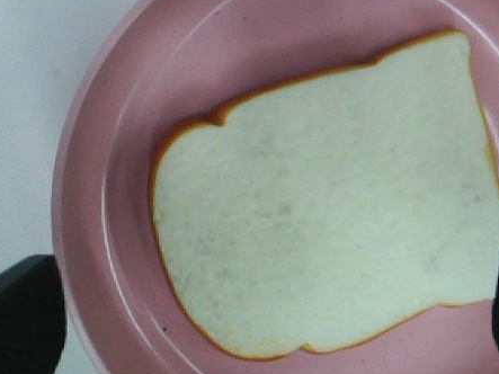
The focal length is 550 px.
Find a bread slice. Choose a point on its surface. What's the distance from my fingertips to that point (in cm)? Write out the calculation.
Where the fingertips would meet: at (279, 291), depth ≈ 12.1 cm
Bread slice: at (338, 210), depth ≈ 20.1 cm
Ahead = object depth - fingertip depth = 20.1 - 12.1 = 8.0 cm
Right of the fingertips ≈ 2.1 cm
Down from the fingertips ≈ -0.8 cm
Straight-line distance = sqrt(ahead^2 + right^2 + down^2) = sqrt(8.0^2 + 2.1^2 + (-0.8)^2) = 8.3 cm
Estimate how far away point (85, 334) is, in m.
0.19
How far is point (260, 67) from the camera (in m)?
0.22
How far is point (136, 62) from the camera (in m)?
0.20
